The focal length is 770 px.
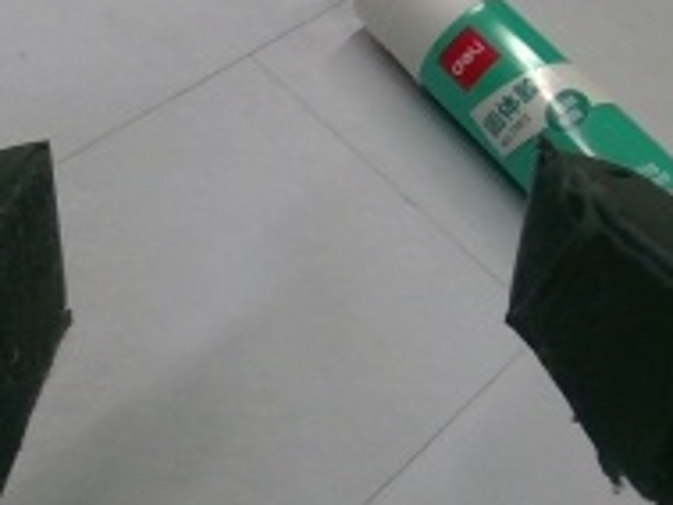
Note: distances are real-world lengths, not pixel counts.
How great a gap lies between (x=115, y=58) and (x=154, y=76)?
10mm

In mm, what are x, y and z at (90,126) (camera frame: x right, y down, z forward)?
(-54, -28, 163)

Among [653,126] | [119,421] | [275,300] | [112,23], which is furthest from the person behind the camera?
[653,126]

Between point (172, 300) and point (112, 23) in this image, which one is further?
point (112, 23)

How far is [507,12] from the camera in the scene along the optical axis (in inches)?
6.75

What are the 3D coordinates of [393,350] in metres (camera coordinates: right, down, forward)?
(0.010, 0.019, 0.152)

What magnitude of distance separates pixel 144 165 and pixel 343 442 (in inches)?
2.80

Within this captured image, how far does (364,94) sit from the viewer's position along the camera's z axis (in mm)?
186

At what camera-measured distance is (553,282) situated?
0.336 ft

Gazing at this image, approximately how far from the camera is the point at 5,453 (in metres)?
0.08

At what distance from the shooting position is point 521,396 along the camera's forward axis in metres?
0.15

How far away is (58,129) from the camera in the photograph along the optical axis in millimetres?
161

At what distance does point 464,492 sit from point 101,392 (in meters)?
0.07

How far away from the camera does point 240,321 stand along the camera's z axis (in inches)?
5.80

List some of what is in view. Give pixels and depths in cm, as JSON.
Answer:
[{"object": "glue stick", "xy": [514, 90], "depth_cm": 16.5}]

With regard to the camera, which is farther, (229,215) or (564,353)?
(229,215)

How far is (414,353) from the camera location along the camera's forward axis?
15.3cm

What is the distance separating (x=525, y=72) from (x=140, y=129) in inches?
3.22
